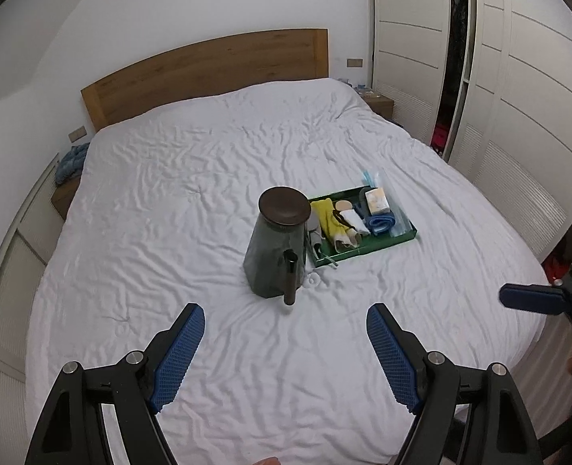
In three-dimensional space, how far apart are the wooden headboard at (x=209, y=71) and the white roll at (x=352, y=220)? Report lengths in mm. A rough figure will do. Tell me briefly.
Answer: Just about 1481 mm.
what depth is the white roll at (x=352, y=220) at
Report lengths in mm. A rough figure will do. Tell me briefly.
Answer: Around 649 mm.
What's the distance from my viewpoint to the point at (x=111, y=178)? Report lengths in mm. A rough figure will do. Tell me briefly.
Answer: It's roughly 931 mm from the lens.
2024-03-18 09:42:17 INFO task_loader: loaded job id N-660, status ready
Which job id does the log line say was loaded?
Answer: The loaded job id is N-660.
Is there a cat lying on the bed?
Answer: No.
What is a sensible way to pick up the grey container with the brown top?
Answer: Grasp its handle, keeping it upright.
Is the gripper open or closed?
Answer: Open.
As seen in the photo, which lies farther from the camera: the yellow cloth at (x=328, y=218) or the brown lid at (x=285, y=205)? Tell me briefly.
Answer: Looks like the yellow cloth.
